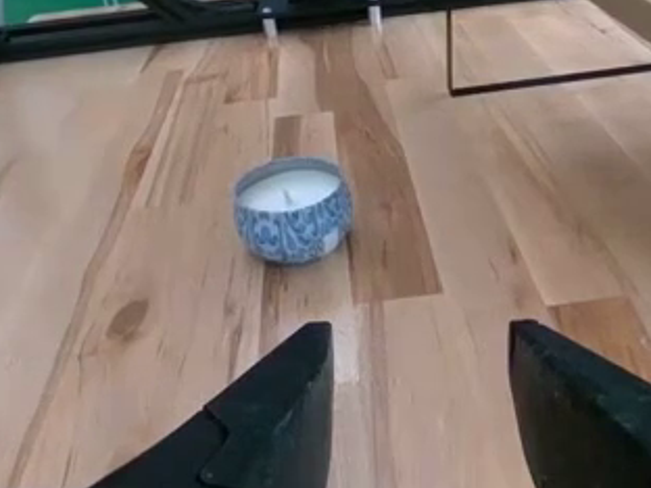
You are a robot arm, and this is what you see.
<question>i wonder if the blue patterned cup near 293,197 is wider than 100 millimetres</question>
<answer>nope</answer>
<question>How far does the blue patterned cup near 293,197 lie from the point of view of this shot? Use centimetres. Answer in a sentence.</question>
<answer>Relative to the camera, the blue patterned cup near 293,197 sits at a depth of 36.0 centimetres.</answer>
